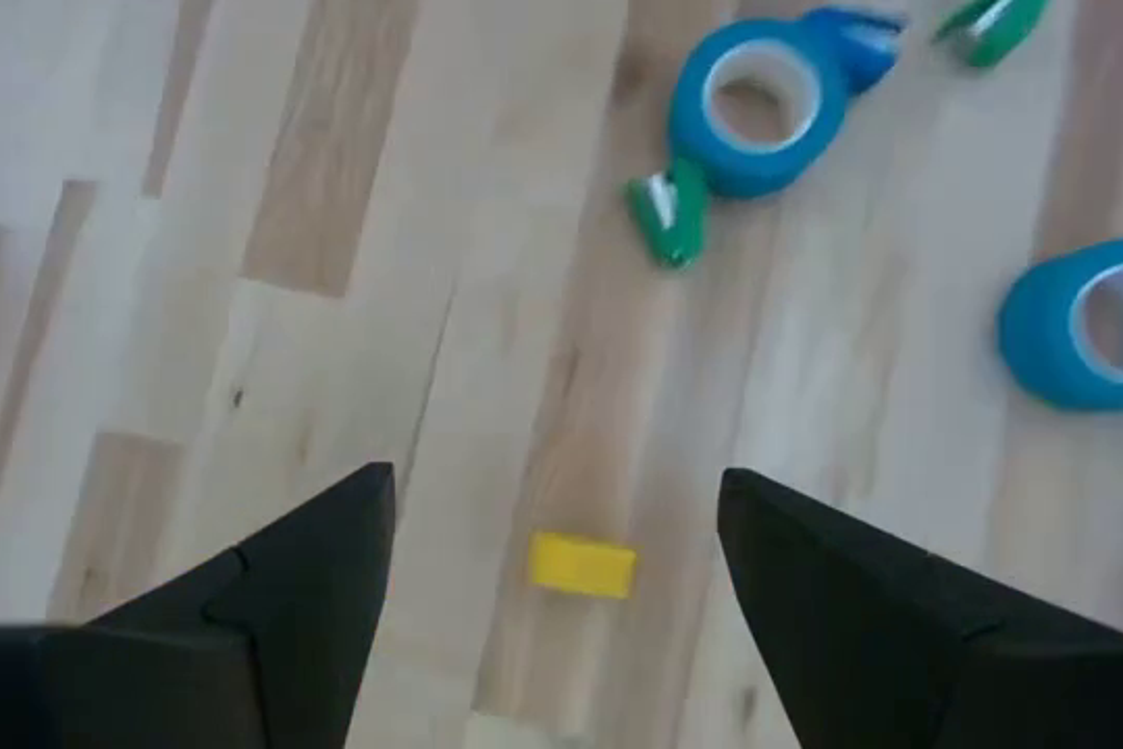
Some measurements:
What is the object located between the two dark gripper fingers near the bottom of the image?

It is a small yellow rectangular block.

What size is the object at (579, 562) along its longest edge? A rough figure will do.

about 0.04 meters

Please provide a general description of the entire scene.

The image shows a light wooden surface viewed from above, with two dark gripper fingers at the lower edge and a small yellow block between them. Toward the upper right are two blue rolls with white cores, one of them partly out of view. Small green objects with shiny metallic parts and a blue object also lie near the top.

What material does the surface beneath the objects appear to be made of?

Light-coloured wood.

